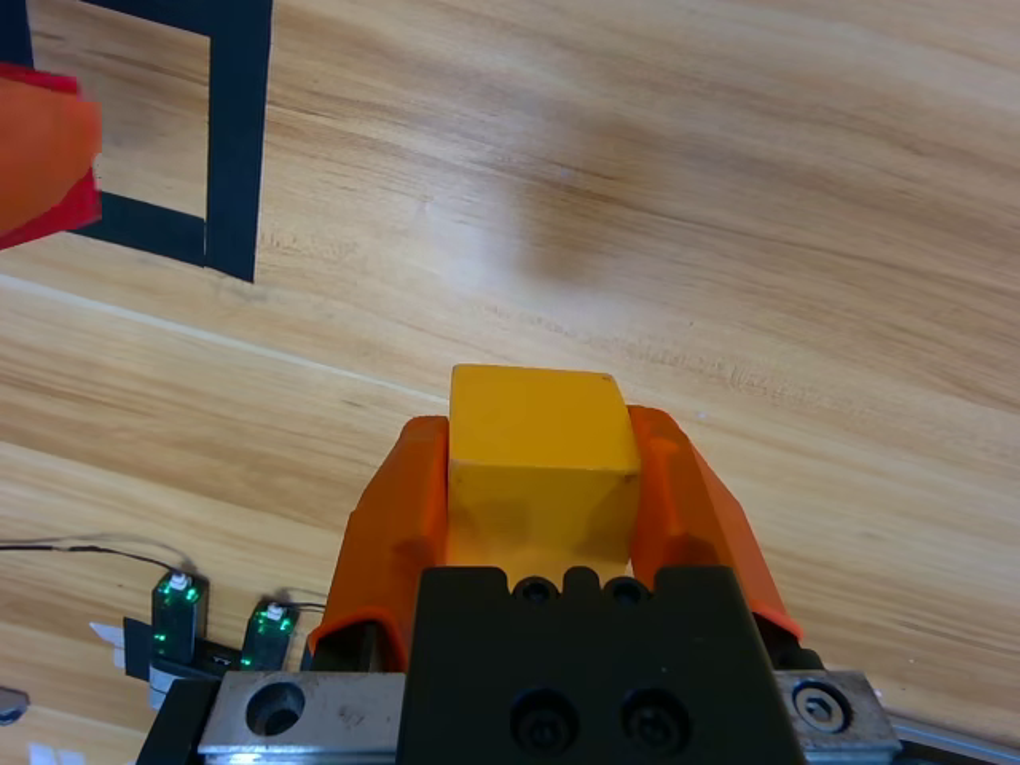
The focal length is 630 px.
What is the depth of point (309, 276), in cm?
24.3
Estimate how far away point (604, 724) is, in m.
0.064
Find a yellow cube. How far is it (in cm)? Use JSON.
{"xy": [544, 450], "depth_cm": 12.5}
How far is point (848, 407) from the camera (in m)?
0.247
